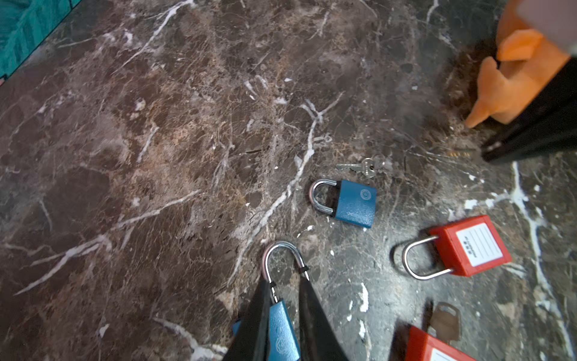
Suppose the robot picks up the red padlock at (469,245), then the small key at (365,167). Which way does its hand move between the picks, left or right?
left

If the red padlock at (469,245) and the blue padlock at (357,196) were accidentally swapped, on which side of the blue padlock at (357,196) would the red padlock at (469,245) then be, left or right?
left

